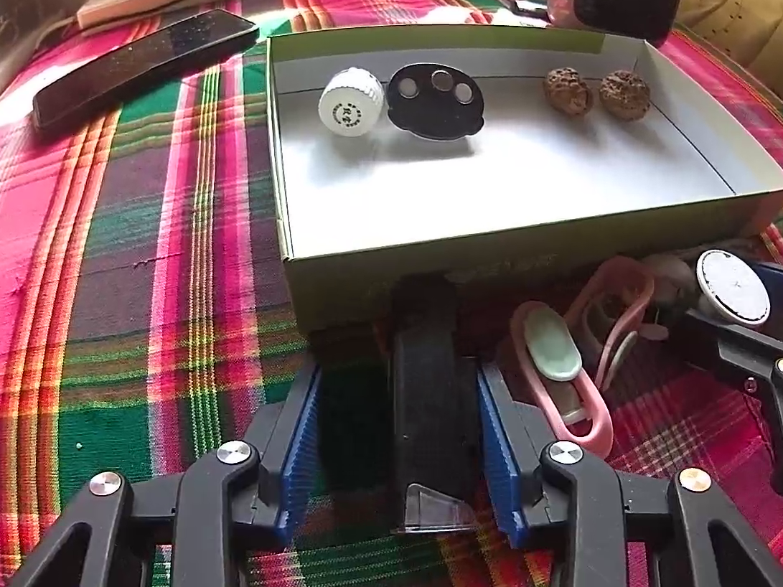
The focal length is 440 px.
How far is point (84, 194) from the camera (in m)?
0.171
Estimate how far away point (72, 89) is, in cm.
21.3
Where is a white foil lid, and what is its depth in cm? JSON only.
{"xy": [732, 287], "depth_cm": 11.8}
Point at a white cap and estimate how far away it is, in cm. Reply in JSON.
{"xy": [352, 102], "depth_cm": 18.0}
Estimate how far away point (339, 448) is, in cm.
11.4
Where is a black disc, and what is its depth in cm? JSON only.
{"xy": [435, 100], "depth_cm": 19.2}
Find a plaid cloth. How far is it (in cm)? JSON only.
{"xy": [111, 271], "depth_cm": 14.5}
